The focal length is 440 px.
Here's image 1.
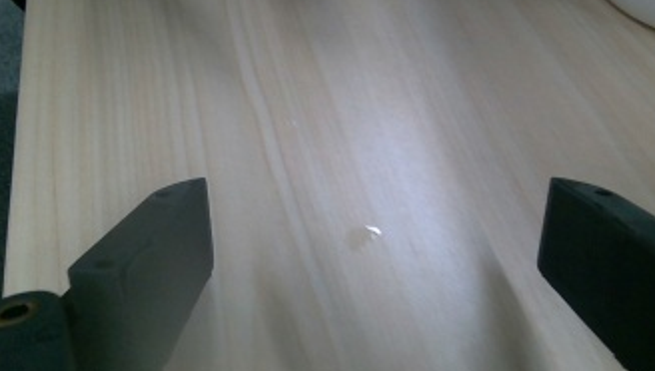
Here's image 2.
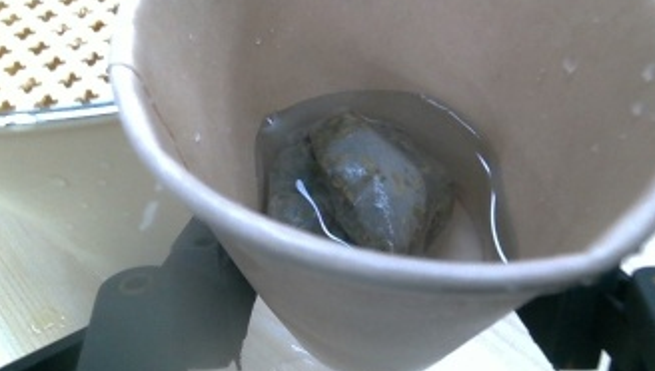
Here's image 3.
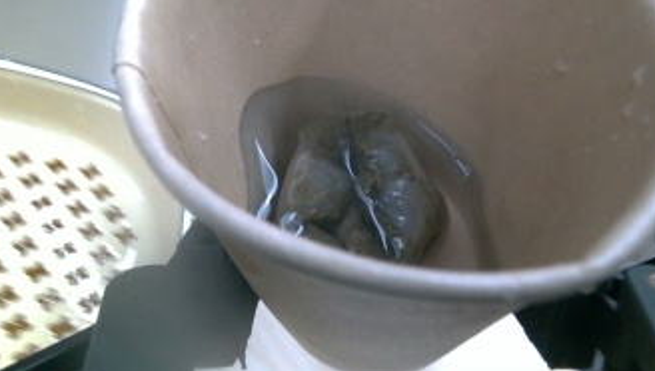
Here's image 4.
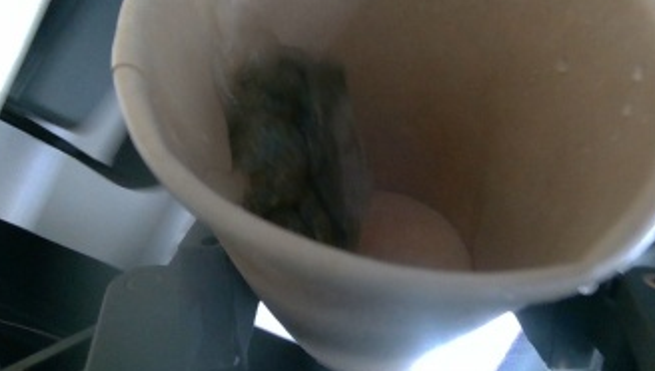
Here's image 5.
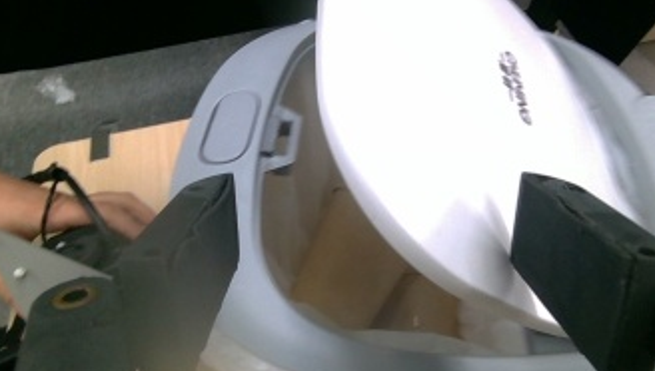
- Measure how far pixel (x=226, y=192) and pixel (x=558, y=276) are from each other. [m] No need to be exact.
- 0.07 m.
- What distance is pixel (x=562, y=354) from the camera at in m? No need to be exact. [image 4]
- 0.07 m.
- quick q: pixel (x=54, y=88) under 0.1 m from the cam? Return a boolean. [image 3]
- False
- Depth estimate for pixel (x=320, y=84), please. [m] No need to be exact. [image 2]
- 0.11 m.
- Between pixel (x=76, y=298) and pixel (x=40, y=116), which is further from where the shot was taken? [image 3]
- Pixel (x=40, y=116).
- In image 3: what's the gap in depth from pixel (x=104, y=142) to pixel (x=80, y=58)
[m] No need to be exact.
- 0.06 m.
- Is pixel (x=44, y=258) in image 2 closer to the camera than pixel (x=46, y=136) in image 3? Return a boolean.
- False
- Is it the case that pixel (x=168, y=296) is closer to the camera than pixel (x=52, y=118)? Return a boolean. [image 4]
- True
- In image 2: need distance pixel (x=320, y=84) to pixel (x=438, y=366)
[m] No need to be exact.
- 0.15 m.
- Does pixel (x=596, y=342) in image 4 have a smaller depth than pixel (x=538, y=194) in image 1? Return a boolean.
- True
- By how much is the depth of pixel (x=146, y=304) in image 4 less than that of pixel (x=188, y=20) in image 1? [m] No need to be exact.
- 0.11 m.
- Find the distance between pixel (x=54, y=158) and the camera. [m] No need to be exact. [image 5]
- 0.49 m.
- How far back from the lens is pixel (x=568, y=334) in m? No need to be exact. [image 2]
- 0.07 m.
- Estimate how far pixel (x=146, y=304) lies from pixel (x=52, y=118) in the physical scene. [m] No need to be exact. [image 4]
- 1.03 m.
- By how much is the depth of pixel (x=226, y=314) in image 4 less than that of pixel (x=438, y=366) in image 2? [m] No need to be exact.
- 0.12 m.
